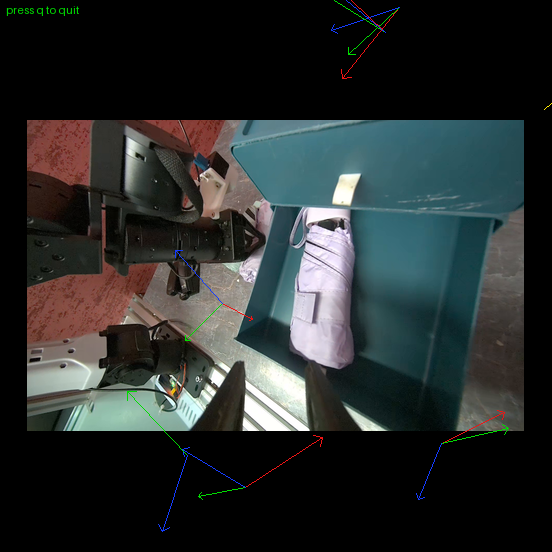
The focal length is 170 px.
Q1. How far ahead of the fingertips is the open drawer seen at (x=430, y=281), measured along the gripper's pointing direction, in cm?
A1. 9.2

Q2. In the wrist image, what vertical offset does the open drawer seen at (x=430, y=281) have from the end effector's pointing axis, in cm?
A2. 0.2 up

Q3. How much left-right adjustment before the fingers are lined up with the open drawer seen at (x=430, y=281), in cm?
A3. 15.8 to the right

